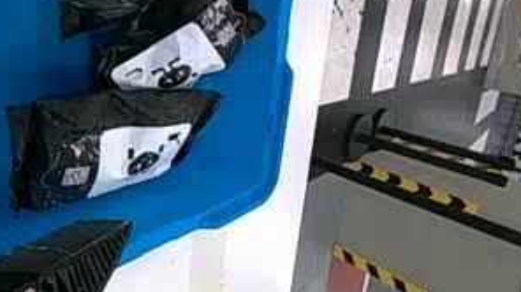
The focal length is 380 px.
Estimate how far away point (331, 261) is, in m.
2.778
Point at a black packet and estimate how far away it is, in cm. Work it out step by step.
Location: (102, 139)
Endpoints: (14, 159), (197, 133)
Size in pixels = sqrt((197 - 14)^2 + (159 - 133)^2) = 185 px
Real size: about 11.5 cm
Distance from the camera = focal length * real size / size in pixels = 380 * 11.5 / 185 = 23.6 cm
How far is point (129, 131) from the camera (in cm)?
24.1
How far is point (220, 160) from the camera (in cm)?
34.2
